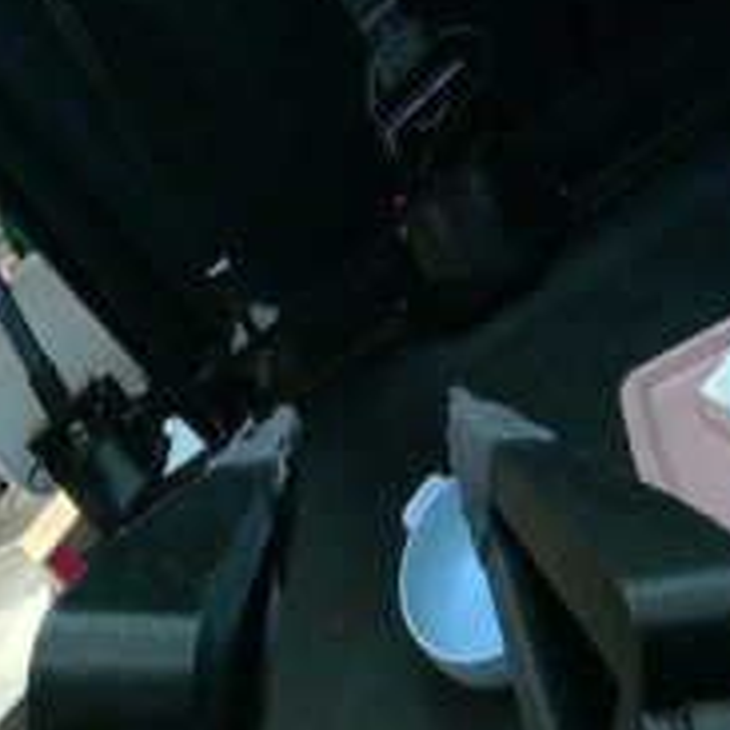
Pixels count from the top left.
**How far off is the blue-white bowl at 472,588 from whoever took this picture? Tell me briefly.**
Somewhere near 453mm.

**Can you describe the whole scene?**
Two dark gripper fingers with rough grey tips extend over a black surface, where a light blue bowl sits partly behind the right finger. A pink tray holding a pale object is cut off at the right edge. Dark equipment stands against a black backdrop, and a brighter, cluttered area shows at the left.

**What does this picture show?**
A dark two-fingered gripper reaches over a black surface with a light blue bowl and part of a pink tray on it.

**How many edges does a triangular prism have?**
Nine

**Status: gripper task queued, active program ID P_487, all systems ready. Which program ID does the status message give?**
P_487

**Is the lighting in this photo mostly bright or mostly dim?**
Mostly dim

